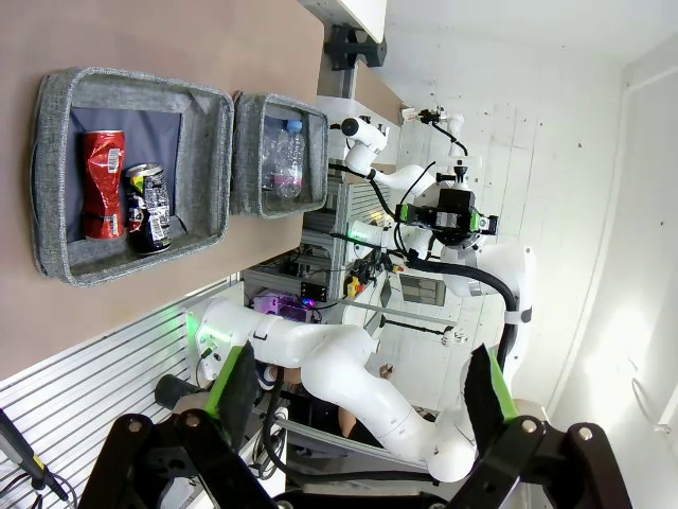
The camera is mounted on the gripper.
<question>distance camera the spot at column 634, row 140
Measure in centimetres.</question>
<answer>248.3</answer>
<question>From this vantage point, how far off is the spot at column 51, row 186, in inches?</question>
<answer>11.4</answer>
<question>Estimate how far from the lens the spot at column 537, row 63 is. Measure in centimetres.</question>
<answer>284.7</answer>
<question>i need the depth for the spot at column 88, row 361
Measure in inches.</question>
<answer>22.2</answer>
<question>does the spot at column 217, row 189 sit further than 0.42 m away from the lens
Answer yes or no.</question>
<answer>yes</answer>
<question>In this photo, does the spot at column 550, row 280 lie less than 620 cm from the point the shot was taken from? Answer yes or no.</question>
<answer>yes</answer>
